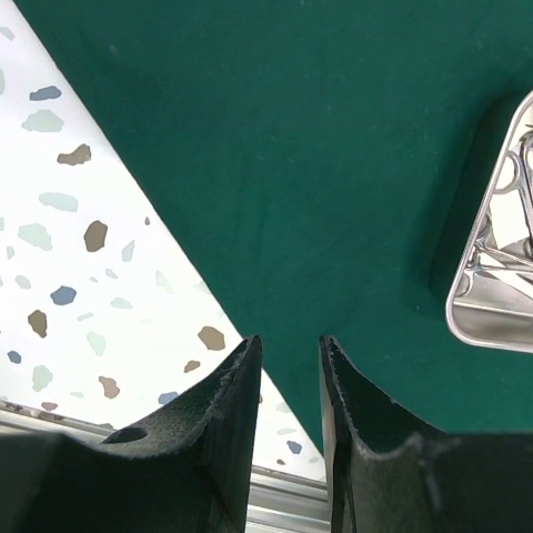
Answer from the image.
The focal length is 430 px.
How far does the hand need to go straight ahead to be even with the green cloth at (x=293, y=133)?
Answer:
around 146 millimeters
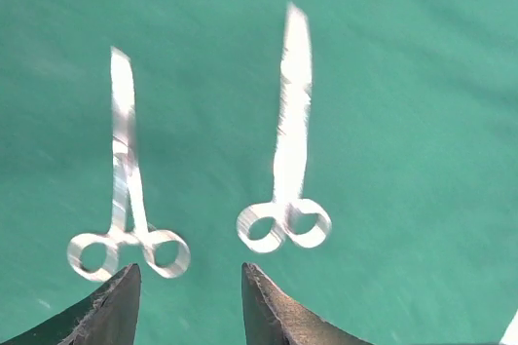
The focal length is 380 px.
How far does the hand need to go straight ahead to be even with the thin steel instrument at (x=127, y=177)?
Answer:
around 67 millimeters
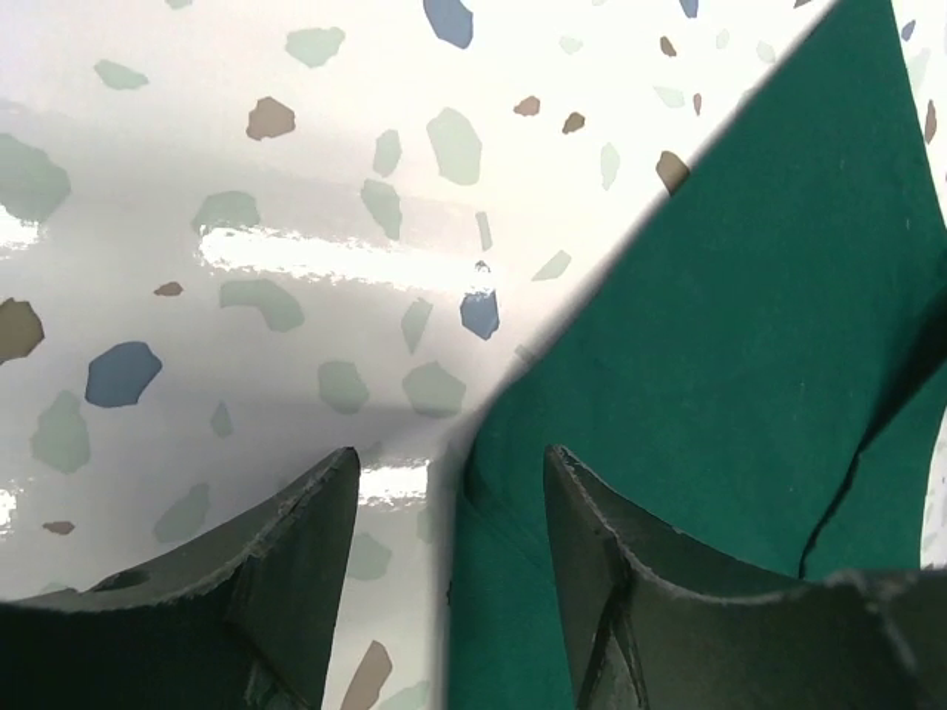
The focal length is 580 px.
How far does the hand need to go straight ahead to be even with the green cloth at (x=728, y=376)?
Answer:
around 60 millimeters
